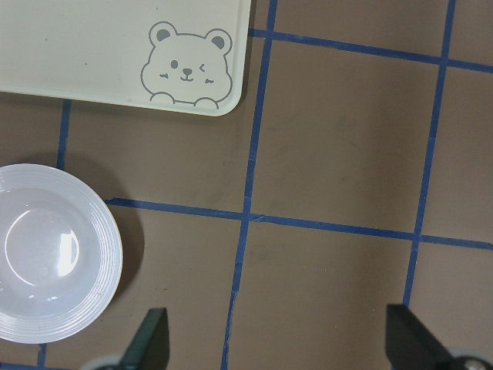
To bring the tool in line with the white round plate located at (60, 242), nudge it left.
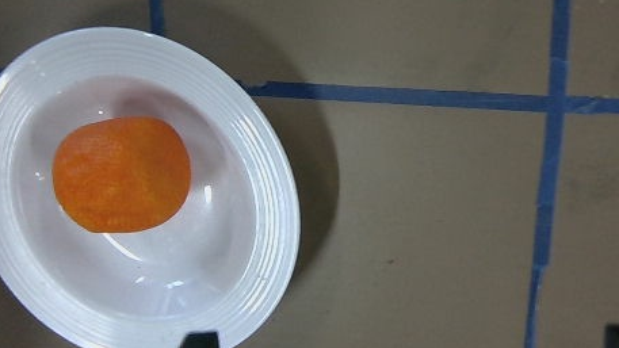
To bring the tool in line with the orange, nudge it left.
